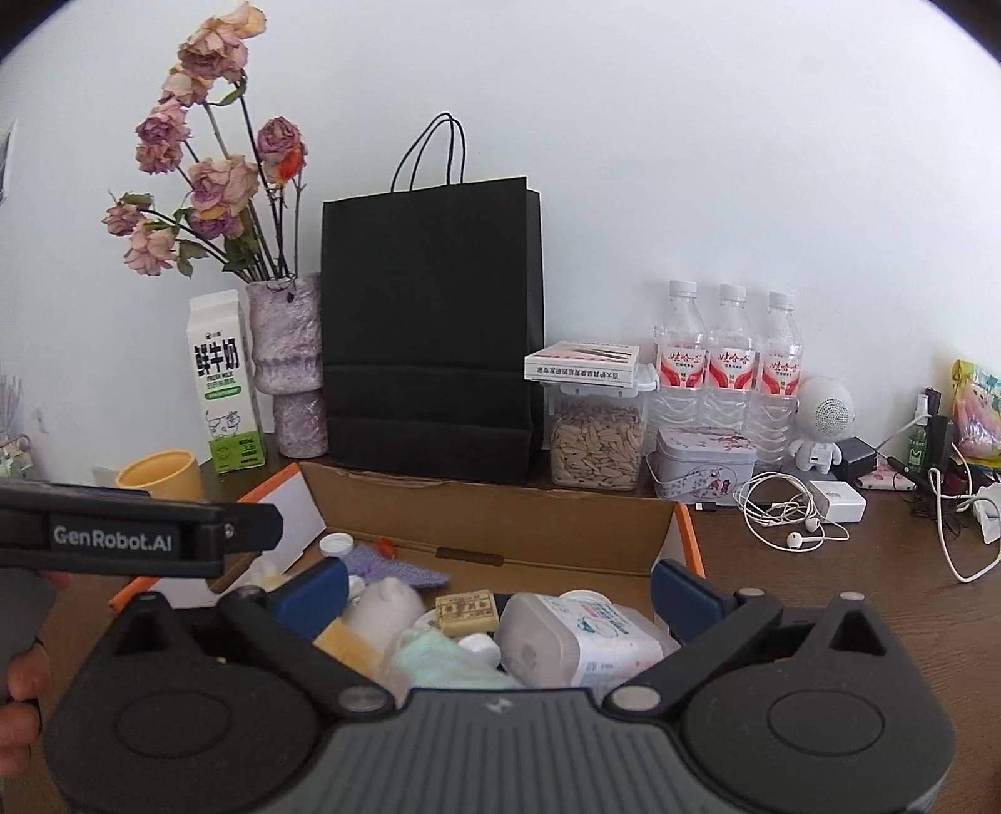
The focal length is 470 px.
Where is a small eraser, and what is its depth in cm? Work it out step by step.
Pixel: (463, 614)
Endpoints: (436, 619), (496, 608)
Apparent span = √((496 - 436)² + (619 - 608)²) = 61 px
Real span ≈ 3.1 cm
Distance = focal length × real span / apparent span = 470 × 3.1 / 61 = 23.9 cm
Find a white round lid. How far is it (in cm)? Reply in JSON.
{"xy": [335, 543], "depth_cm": 37.9}
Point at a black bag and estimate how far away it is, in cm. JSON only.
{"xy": [432, 278], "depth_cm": 46.2}
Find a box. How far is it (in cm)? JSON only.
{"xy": [696, 464], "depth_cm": 44.4}
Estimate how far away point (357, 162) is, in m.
0.526
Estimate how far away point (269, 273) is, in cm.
50.3
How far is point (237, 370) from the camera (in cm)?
51.0
